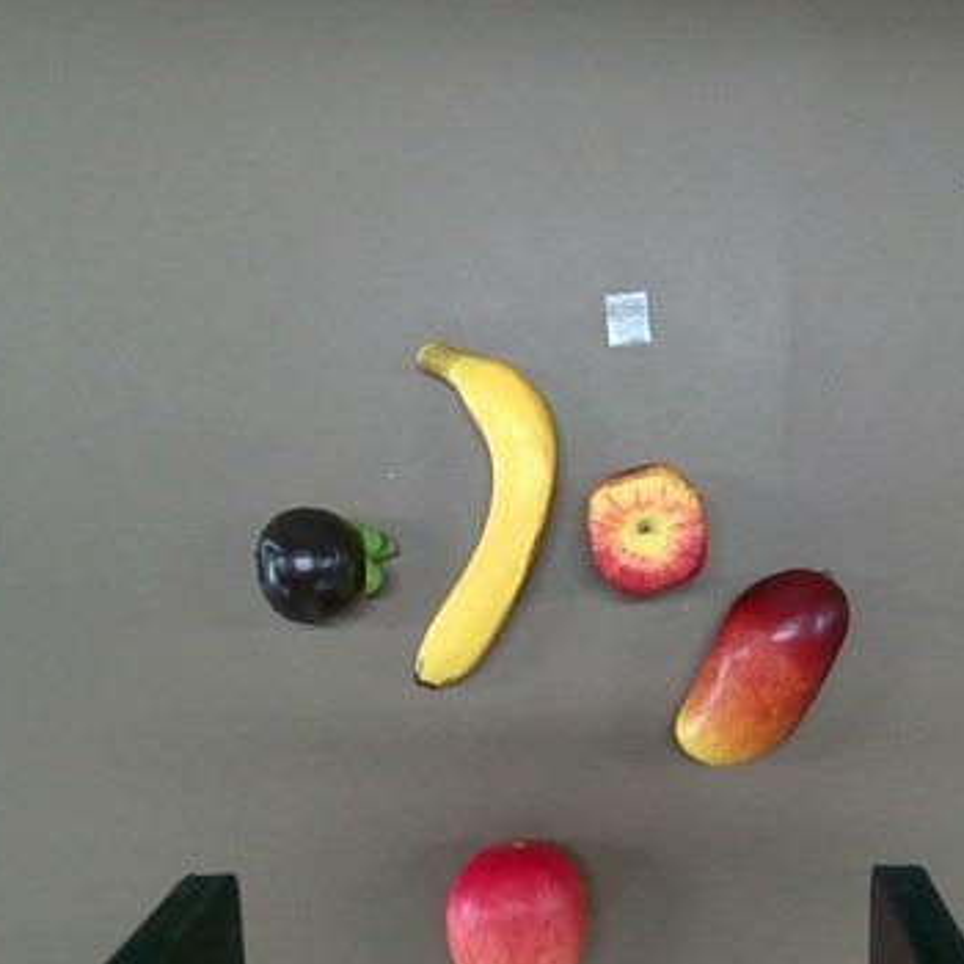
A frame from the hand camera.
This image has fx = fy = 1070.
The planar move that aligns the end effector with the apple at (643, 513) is 0.016 metres to the right and 0.016 metres up.
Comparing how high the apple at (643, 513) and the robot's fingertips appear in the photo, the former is higher.
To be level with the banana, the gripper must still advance 0.427 metres.
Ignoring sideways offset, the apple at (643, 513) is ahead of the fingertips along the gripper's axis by 0.392 metres.
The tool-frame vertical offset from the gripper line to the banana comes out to 0.073 metres up.
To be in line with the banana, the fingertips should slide 0.060 metres to the left.
